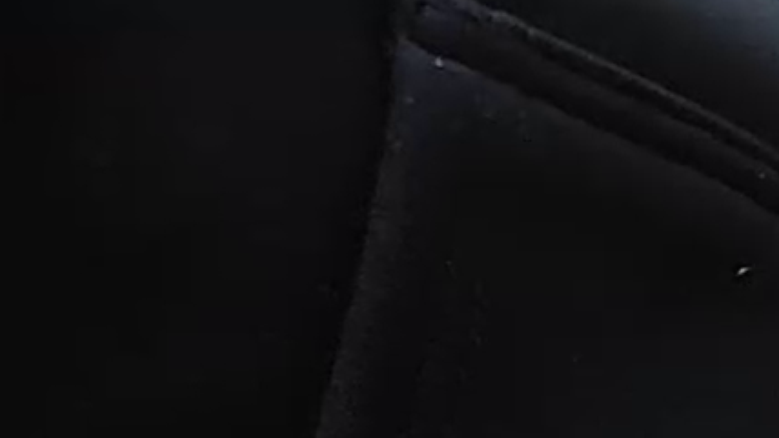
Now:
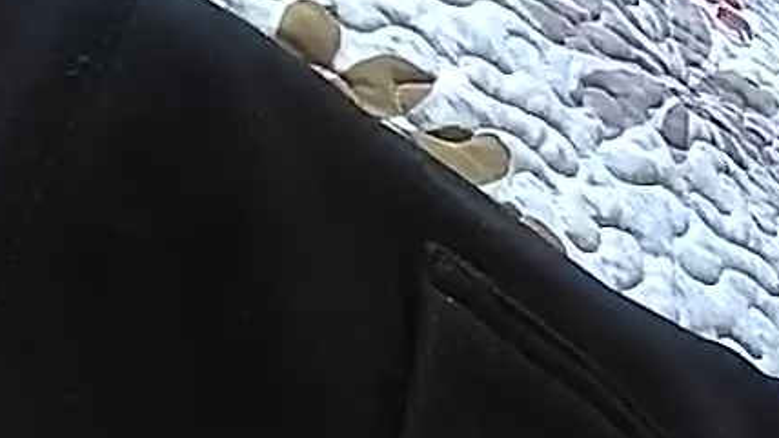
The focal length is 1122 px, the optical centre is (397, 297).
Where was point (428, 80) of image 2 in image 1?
out of view
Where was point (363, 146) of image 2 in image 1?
out of view
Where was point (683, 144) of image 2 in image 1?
out of view
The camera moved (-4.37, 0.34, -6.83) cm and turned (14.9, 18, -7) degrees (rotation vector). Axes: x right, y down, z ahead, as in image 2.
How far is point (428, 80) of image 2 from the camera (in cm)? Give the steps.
In image 1: out of view, so can't triangulate
Depth by eye ≈ 32.0 cm
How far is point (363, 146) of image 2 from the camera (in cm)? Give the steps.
In image 1: out of view, so can't triangulate
Depth by eye ≈ 19.7 cm
